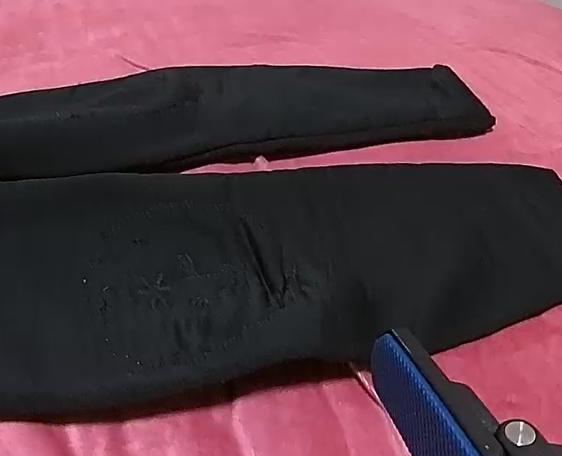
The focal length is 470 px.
Give the depth of the spot at pixel (150, 123) relative to the camera. (Unit: centimeters) Roughly is fine. Spell it out. thirty-six centimetres
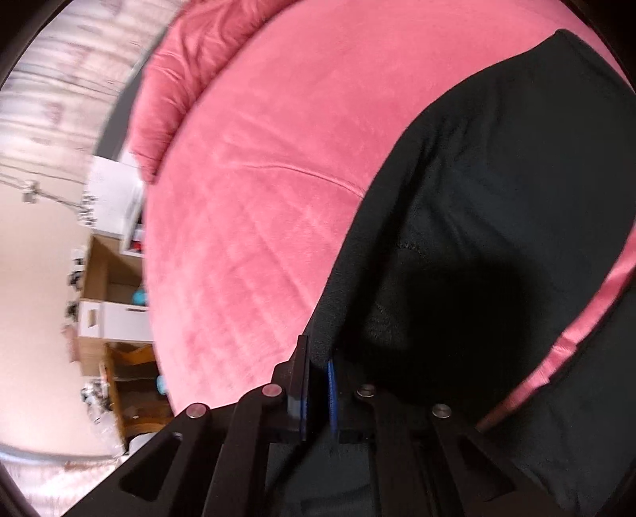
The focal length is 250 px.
Give the depth of the spot at pixel (148, 384) relative to the camera. (Unit: centimeters) Roughly is fine. Spell it out. one hundred twenty-one centimetres
